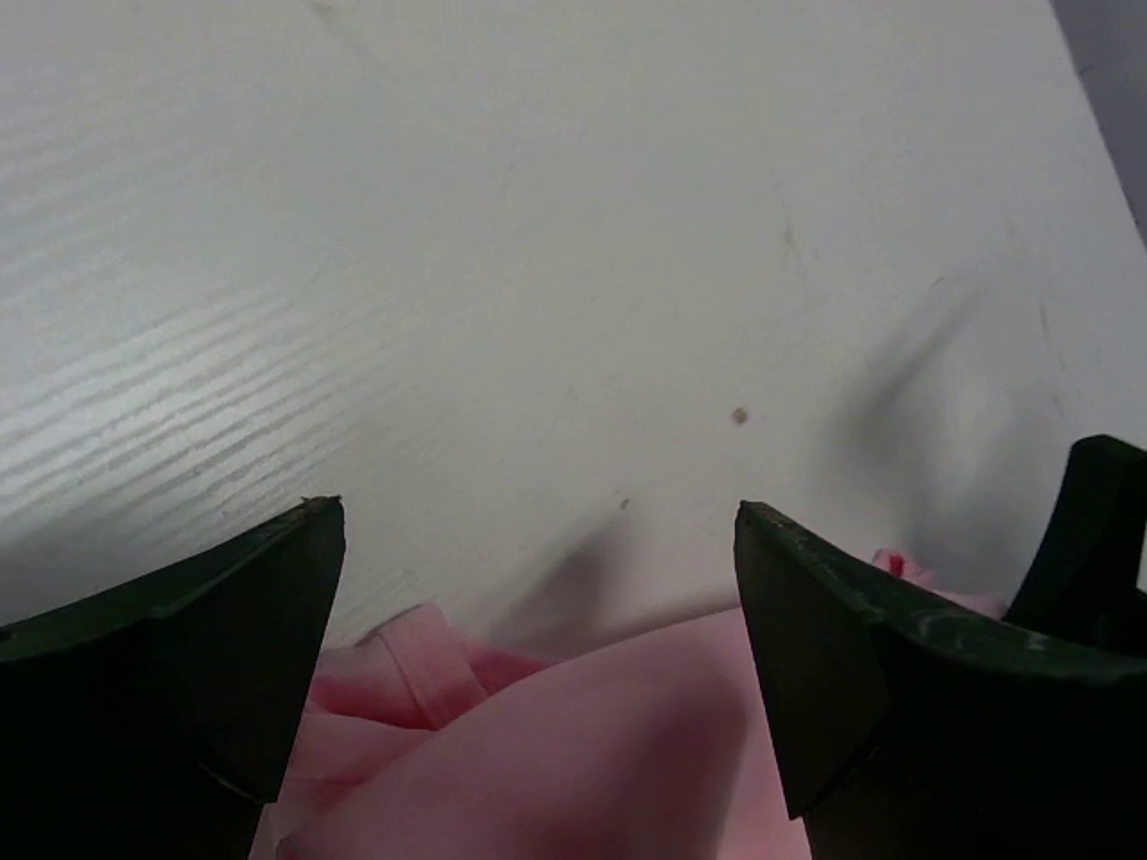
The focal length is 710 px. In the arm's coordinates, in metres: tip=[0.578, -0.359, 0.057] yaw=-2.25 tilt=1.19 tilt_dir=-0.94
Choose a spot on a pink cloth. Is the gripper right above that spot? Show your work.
Pink cloth: at (443, 748)
Spot straight below the gripper: (475, 527)
Offset right in the image ≈ -0.011 m
Offset up in the image ≈ -0.048 m
Image right, in the arm's axes = (cos(yaw), sin(yaw)) = (cos(-2.25), sin(-2.25)) = (-0.628, -0.778)
Image up, in the arm's axes = (-sin(yaw), cos(yaw)) = (0.778, -0.628)
Move = offset right × image right + offset up × image up = -0.011 × (-0.628, -0.778) + (-0.048) × (0.778, -0.628) = (-0.030, 0.039) m
New position = tip + move = (0.578, -0.359) + (-0.030, 0.039) = (0.548, -0.320) m
Distance to move = √((-0.030)² + 0.039²) = 0.049 m
Lined up (within 0.02 m)? 0.049 ≥ 0.02, so no
